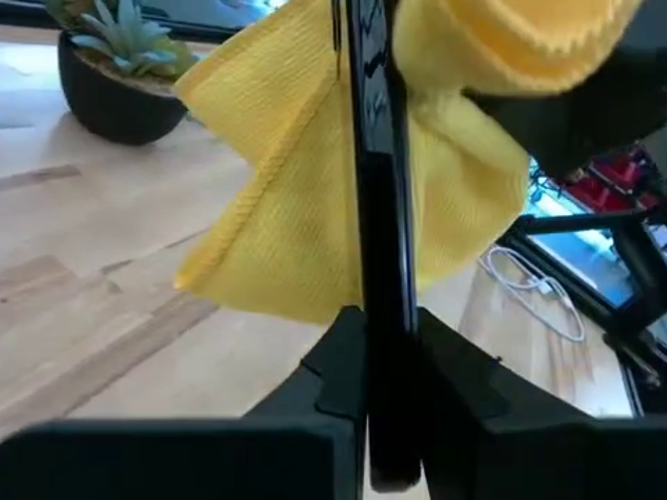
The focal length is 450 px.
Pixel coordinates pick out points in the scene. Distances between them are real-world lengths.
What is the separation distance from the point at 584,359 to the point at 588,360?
0.036 feet

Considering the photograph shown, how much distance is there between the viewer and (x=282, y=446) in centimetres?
3.5

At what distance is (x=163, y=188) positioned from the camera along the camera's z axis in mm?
387

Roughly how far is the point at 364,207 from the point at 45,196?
304 mm

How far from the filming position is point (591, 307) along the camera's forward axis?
77.9cm

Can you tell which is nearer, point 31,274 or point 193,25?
point 31,274

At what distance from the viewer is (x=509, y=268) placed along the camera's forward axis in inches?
28.57

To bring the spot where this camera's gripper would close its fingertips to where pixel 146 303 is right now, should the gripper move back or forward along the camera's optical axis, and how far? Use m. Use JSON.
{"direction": "forward", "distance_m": 0.182}

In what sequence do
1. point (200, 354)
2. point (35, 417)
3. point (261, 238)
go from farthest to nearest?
point (200, 354), point (35, 417), point (261, 238)

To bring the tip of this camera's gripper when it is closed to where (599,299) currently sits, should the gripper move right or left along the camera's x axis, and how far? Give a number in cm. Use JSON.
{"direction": "right", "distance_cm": 46.6}

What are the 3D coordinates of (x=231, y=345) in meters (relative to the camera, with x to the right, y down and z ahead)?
(-0.068, 0.063, 0.301)

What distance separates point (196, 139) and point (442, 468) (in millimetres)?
447

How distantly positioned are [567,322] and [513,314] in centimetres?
15.6

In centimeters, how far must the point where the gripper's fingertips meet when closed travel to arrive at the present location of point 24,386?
20.2

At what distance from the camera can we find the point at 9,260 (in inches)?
10.40

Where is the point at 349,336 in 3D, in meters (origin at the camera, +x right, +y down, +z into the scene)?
(0.003, 0.017, 0.087)

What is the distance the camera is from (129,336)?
0.27m

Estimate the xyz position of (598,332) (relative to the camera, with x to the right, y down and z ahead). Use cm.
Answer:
(44.8, 14.0, 74.1)

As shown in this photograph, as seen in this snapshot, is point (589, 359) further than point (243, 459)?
Yes

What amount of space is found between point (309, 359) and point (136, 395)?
0.20 meters

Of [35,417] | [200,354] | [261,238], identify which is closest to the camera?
[261,238]

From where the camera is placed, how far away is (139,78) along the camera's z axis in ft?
1.16

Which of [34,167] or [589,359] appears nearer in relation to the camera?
[34,167]

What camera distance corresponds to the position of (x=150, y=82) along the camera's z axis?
35.9 centimetres

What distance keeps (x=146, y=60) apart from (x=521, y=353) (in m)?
0.49

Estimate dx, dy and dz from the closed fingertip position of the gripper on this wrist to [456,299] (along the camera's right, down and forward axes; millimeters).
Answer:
(134, 39, 427)

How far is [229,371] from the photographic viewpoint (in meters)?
0.28
